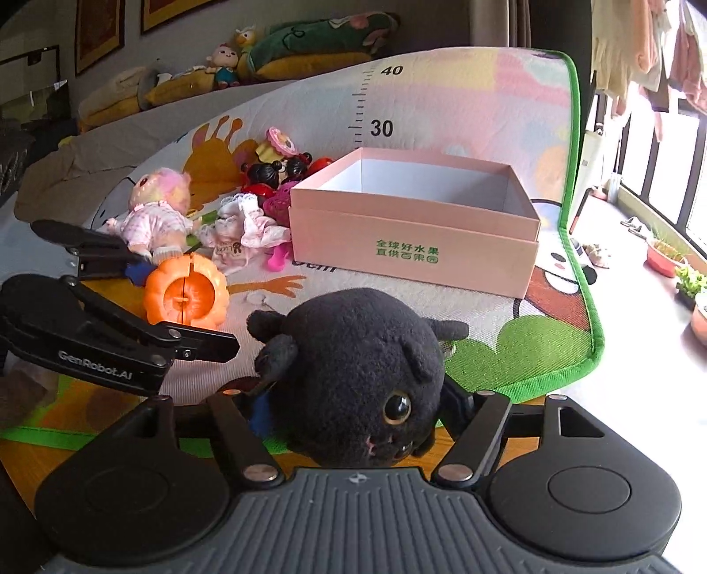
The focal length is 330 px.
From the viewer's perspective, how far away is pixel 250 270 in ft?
0.932

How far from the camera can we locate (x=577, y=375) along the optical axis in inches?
7.05

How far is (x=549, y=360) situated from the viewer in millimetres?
192

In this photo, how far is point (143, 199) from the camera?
30.6cm

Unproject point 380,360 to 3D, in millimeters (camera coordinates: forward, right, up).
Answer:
(99, 7, -18)

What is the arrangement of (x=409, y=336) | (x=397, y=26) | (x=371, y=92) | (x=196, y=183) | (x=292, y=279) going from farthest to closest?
(x=397, y=26) → (x=196, y=183) → (x=371, y=92) → (x=292, y=279) → (x=409, y=336)

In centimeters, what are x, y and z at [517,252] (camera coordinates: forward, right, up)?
(21.9, 11.6, 3.5)

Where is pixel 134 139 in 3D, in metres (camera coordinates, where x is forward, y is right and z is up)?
(1.222, -1.113, 0.804)

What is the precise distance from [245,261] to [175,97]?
4.513 feet

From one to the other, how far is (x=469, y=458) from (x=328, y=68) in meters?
1.170

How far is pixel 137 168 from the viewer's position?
59.6 centimetres

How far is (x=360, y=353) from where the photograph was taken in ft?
0.325

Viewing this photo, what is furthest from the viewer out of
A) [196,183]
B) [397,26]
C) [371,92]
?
[397,26]

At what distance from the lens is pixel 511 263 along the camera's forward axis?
22.6 cm

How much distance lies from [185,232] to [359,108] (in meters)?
0.284

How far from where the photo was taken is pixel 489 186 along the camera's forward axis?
367 millimetres

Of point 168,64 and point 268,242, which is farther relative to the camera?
point 168,64

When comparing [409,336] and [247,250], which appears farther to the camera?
[247,250]

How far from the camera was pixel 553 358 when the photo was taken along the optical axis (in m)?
0.193

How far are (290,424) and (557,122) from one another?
1.444 feet

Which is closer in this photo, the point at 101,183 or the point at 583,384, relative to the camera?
the point at 583,384

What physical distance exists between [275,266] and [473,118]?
1.014 feet

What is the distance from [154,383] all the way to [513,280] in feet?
0.792
